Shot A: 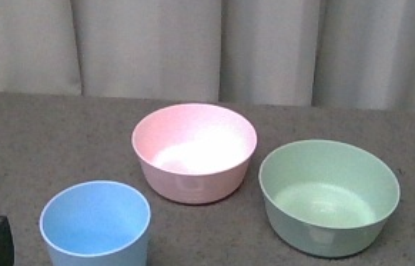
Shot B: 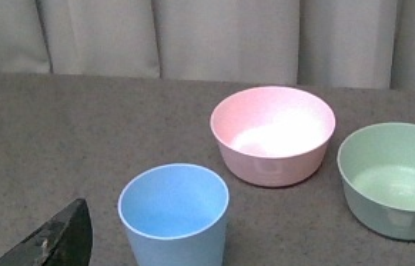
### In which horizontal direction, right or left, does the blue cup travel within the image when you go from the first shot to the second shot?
right

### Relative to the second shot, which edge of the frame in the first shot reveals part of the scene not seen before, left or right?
right

